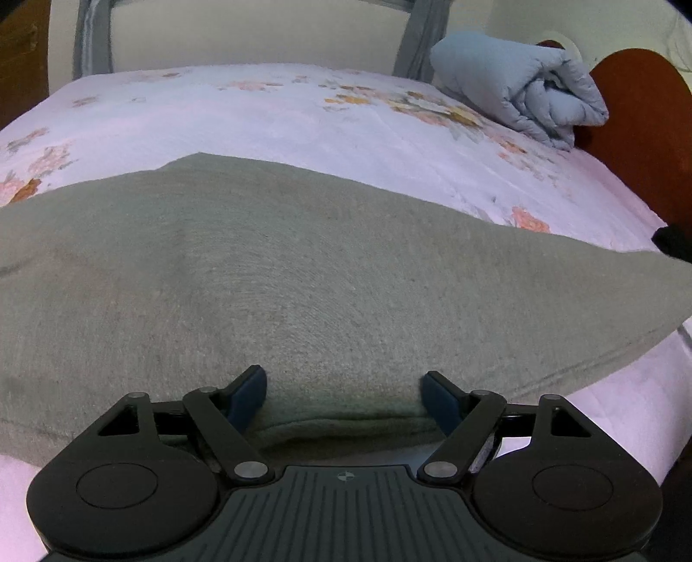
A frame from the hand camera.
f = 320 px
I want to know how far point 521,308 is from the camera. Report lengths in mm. Seen from the camera, point 521,308 lies at a depth of 201 millimetres.
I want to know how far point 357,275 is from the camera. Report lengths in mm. Seen from the camera, point 357,275 lies at a depth of 190 millimetres.
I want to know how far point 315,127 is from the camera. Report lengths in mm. Seen from the camera, point 315,127 lies at a depth of 403 millimetres.
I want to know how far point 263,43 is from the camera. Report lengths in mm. Seen from the camera, point 263,43 lies at a depth of 1173 millimetres.
